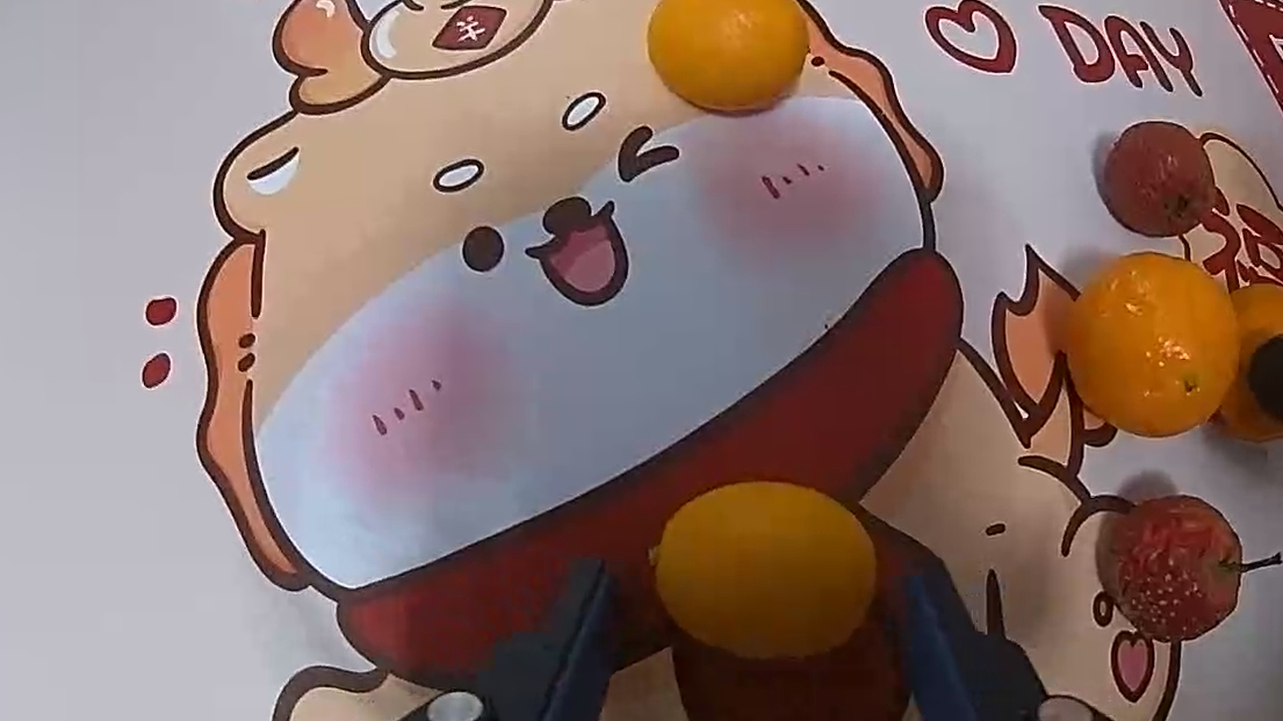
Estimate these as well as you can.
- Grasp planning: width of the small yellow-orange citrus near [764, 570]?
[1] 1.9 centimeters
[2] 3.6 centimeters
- [2] 3.6 centimeters
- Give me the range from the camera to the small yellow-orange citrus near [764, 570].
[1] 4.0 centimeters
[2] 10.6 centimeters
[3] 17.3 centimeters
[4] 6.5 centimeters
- [2] 10.6 centimeters
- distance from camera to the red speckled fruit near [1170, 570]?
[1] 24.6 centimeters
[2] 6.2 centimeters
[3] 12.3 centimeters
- [3] 12.3 centimeters
